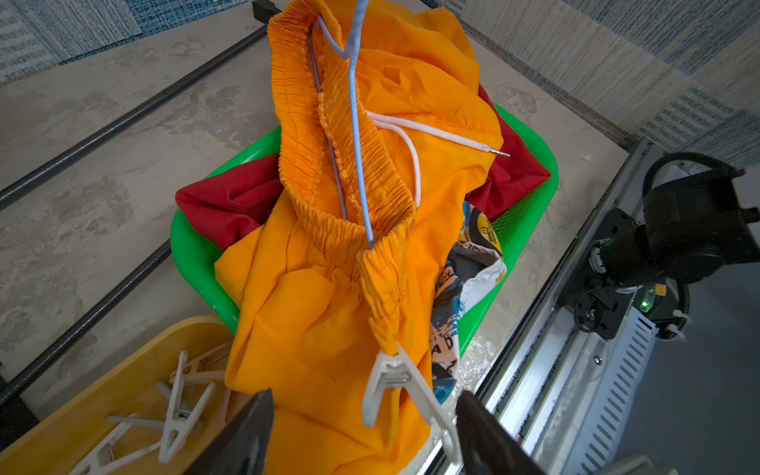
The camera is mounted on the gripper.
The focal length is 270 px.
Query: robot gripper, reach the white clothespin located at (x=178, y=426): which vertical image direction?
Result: down
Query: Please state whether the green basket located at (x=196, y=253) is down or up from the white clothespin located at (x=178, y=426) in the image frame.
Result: up
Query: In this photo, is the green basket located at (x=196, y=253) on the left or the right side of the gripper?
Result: left
